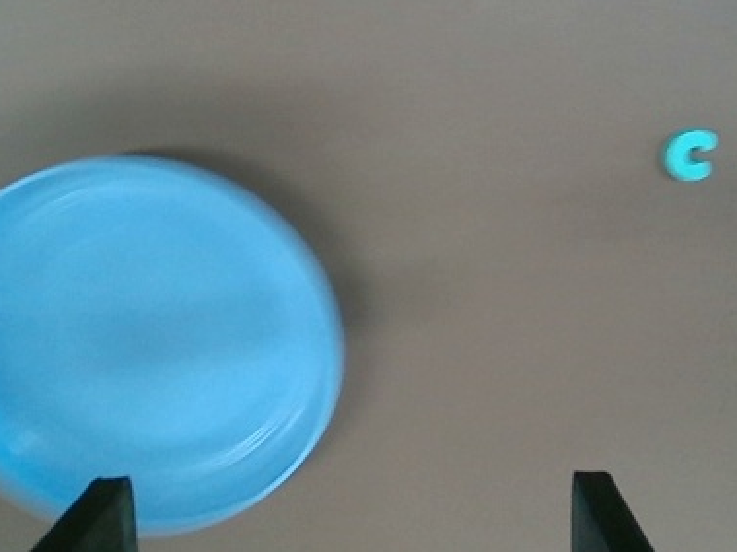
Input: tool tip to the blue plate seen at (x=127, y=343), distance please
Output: 26.1 centimeters
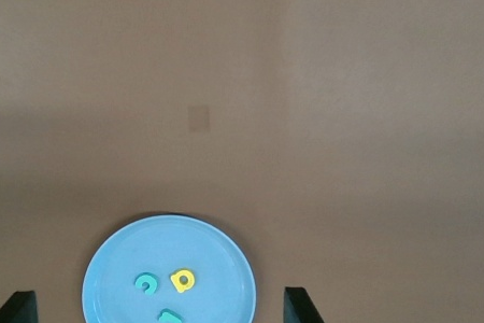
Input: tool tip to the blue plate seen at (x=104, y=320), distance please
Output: 37.4 centimeters
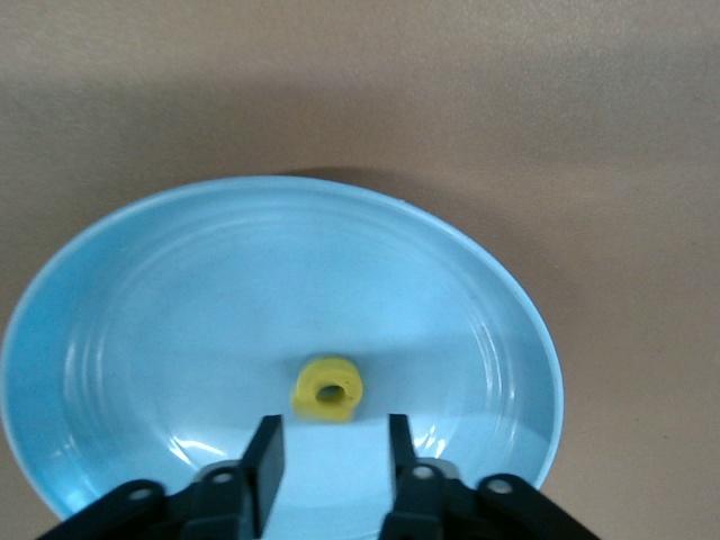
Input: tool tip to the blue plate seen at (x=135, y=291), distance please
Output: 8.9 centimeters
